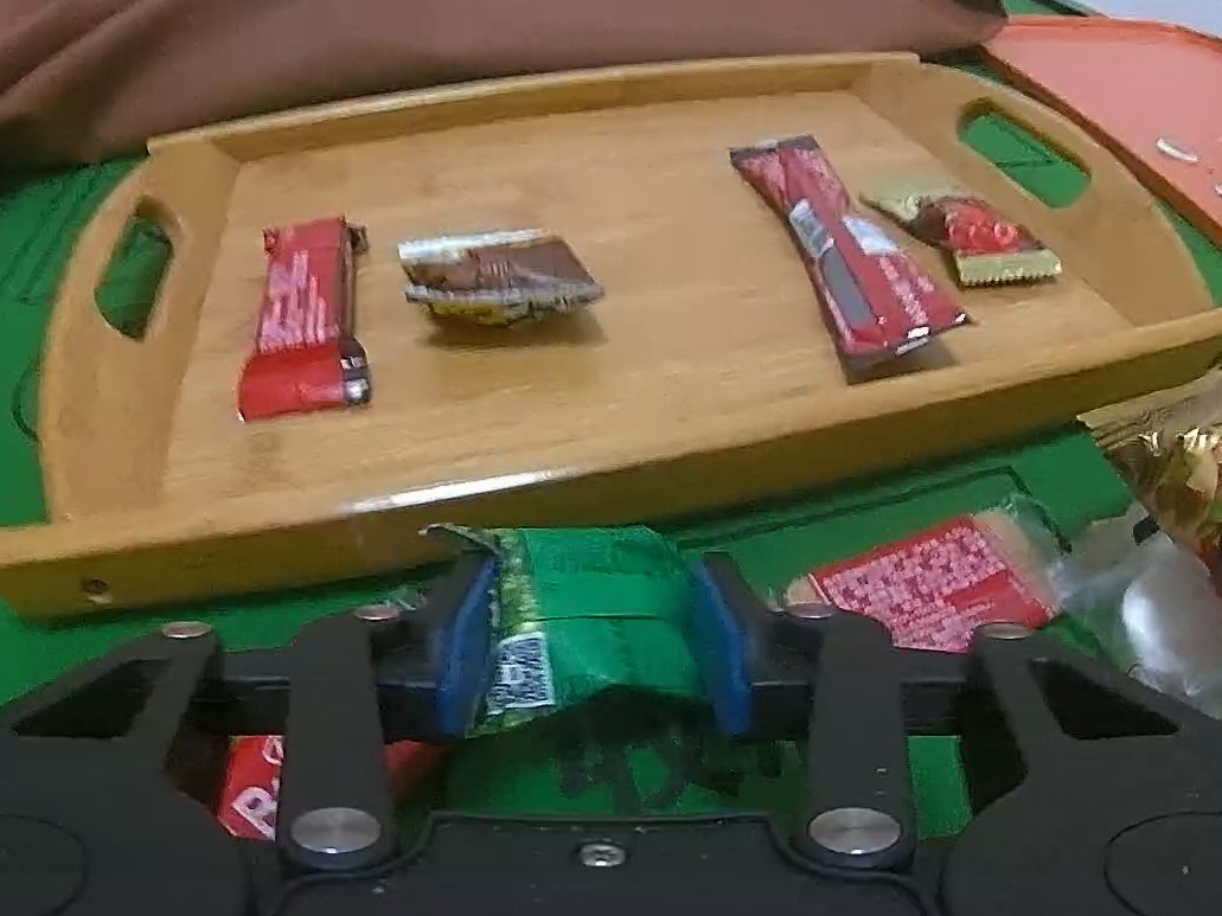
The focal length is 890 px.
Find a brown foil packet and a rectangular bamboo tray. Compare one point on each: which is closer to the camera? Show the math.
Brown foil packet: at (471, 277), depth: about 24.7 cm
Rectangular bamboo tray: at (747, 422), depth: about 19.8 cm
Compare the depths: 19.8 < 24.7
Closer to the camera: rectangular bamboo tray
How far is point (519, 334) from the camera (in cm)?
26.0
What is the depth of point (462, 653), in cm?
10.8
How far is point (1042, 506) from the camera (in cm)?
20.9
